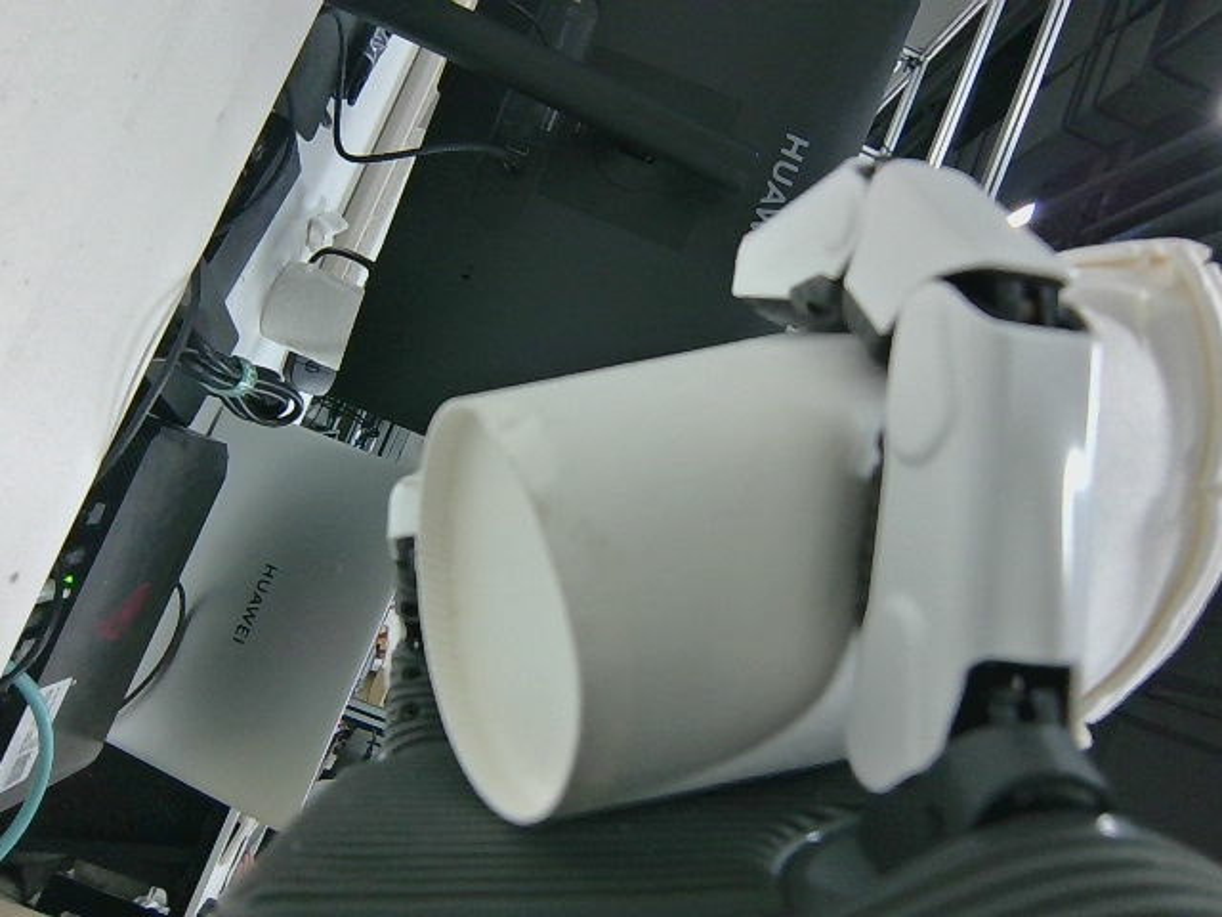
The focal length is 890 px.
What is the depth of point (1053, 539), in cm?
7.7
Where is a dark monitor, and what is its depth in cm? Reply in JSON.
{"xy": [583, 258], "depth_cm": 67.6}
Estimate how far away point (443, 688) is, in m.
0.11
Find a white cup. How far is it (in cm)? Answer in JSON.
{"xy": [642, 533], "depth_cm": 8.9}
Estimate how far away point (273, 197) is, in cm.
66.4
